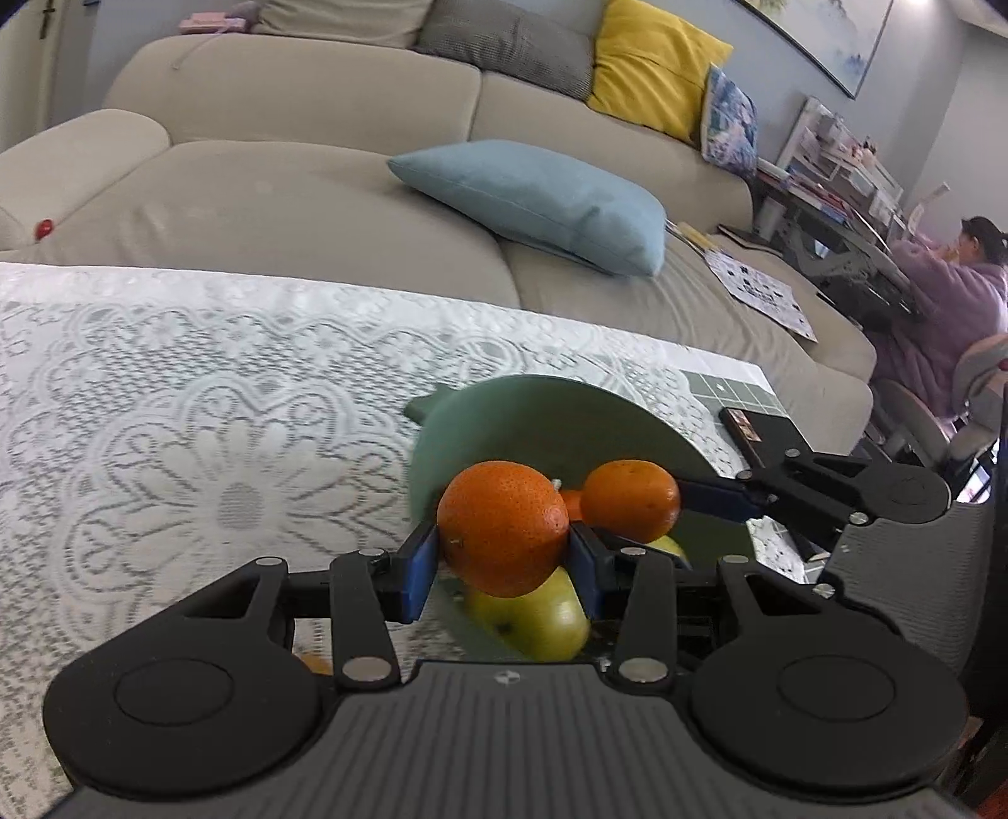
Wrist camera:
For a close-range photo scan at the same distance, which of the blue cushion at x=554, y=203 or the orange at x=502, y=516 would take more shots to cover completely?
the blue cushion

If the length of the orange at x=502, y=516 is found by multiplying the length of the blue cushion at x=554, y=203 by some factor, would a factor bigger than 1 be wrong?
yes

